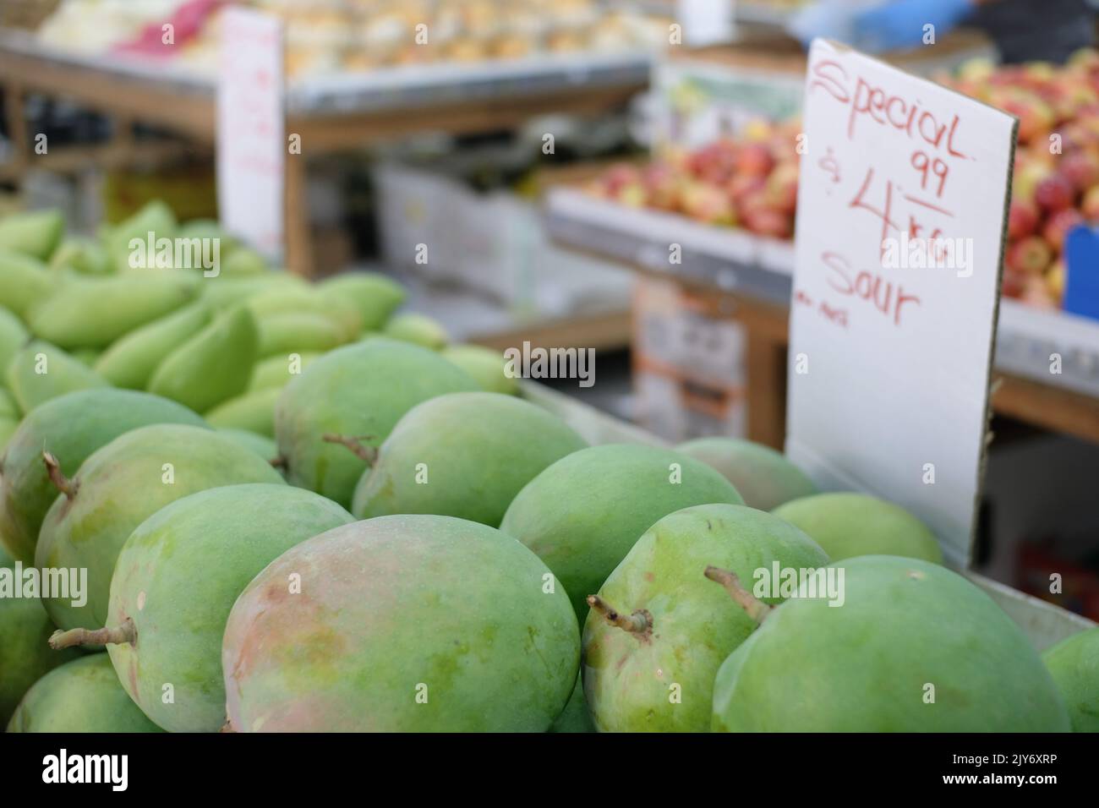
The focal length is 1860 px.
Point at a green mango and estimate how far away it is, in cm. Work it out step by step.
Position in the image: (400, 635)
Endpoints: (222, 647), (575, 625)
Apparent span = √((575 - 222)² + (647 - 625)²) = 354 px
Actual span ≈ 12.3 cm
Depth = focal length × actual span / apparent span = 1860 × 12.3 / 354 = 64.6 cm
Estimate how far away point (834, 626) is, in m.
0.617
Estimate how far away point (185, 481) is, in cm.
75.4
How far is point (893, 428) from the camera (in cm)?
91.2
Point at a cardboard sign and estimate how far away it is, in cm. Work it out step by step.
Position in the image: (897, 286)
Endpoints: (888, 66), (949, 559)
Apparent span = √((949 - 888)² + (559 - 66)²) = 497 px
Actual span ≈ 23.9 cm
Depth = focal length × actual span / apparent span = 1860 × 23.9 / 497 = 89.4 cm
